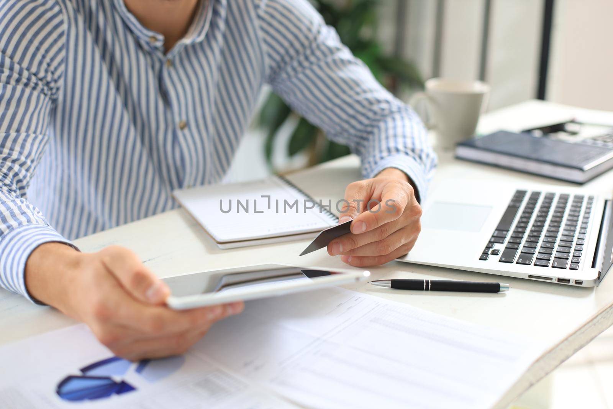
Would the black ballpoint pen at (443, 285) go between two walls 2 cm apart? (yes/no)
Yes
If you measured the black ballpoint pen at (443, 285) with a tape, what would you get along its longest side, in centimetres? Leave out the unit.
13.6
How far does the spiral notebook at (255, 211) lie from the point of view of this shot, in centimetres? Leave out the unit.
99.7
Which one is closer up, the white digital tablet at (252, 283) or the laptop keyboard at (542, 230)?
white digital tablet
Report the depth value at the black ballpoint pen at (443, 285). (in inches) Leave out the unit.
32.1
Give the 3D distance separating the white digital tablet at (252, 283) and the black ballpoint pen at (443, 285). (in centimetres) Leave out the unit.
18.6
